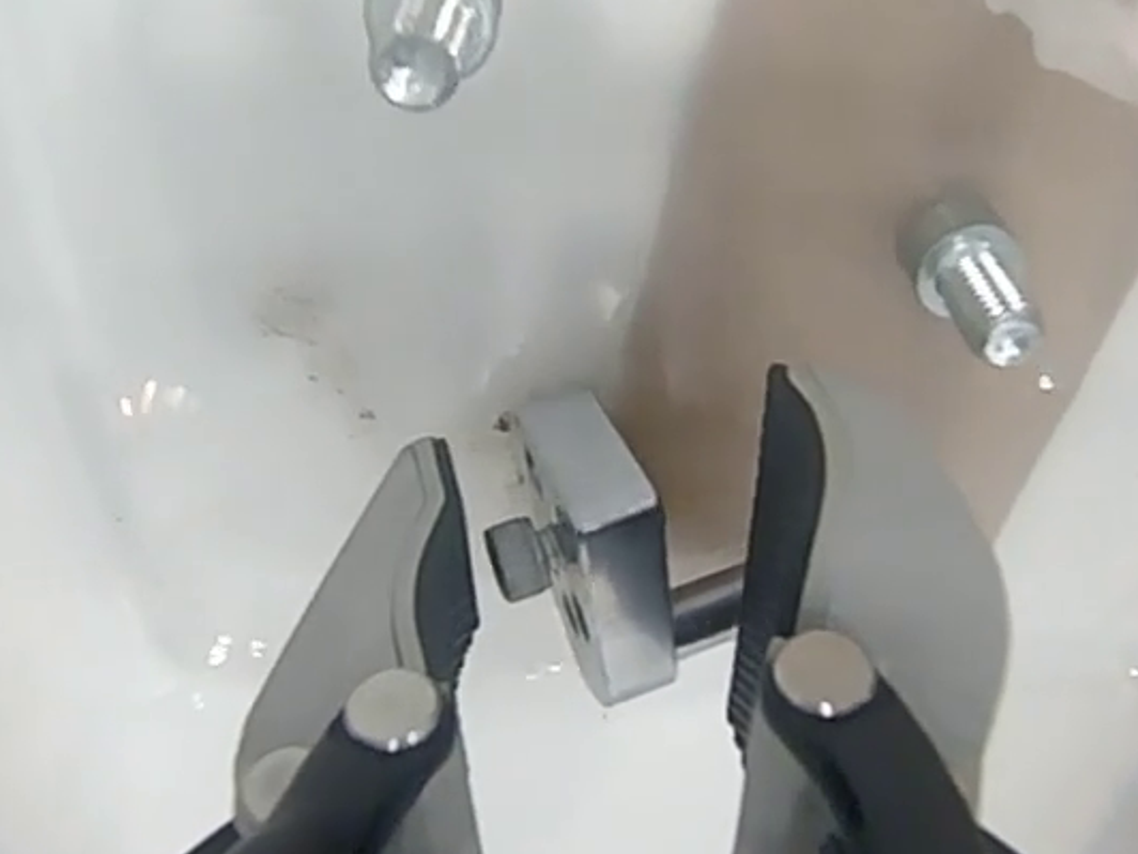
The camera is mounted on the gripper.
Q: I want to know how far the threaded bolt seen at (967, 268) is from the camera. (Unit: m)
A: around 0.120 m
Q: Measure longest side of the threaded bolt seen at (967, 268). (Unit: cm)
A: around 2.3 cm
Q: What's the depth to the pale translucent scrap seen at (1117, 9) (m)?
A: around 0.105 m
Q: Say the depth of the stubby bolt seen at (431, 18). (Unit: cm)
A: around 9.9 cm
